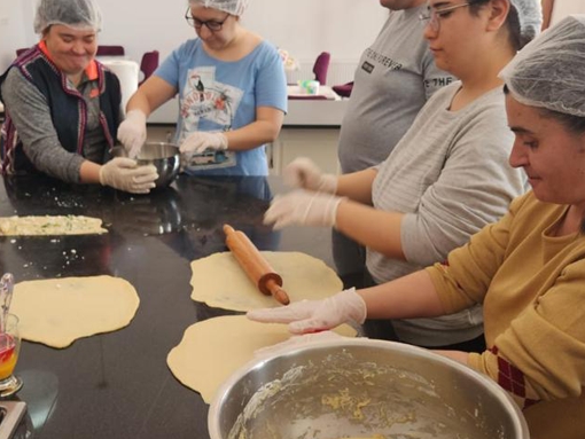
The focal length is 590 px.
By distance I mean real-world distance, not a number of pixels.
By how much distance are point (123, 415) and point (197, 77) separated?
5.43ft

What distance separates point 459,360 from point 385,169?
737 millimetres

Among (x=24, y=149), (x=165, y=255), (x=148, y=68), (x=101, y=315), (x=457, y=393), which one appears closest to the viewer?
(x=457, y=393)

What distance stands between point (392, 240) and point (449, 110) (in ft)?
1.08

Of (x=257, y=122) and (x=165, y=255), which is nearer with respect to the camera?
(x=165, y=255)

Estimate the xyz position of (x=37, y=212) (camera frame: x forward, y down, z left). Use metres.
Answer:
(1.91, -0.02, 0.85)

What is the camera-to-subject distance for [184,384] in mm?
1088

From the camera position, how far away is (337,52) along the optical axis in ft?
22.4

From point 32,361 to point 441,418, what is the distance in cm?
77

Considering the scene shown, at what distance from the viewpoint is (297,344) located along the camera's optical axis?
985 mm

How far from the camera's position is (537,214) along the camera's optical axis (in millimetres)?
1128

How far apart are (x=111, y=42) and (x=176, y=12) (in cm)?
81

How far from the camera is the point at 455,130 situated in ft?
4.38

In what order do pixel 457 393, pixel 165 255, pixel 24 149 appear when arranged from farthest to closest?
pixel 24 149 → pixel 165 255 → pixel 457 393

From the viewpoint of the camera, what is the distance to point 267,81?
2.35 m

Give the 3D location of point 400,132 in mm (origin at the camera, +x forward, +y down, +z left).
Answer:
(2085, -297, -366)

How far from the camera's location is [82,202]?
203 centimetres

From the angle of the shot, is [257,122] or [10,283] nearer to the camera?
[10,283]

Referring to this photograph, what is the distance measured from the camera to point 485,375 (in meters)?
0.91

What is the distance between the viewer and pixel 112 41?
21.7ft

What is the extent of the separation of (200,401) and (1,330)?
0.40 m

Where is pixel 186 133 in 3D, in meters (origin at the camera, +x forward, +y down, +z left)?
(2.44, -0.36, 0.44)

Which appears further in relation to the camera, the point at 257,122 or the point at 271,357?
the point at 257,122
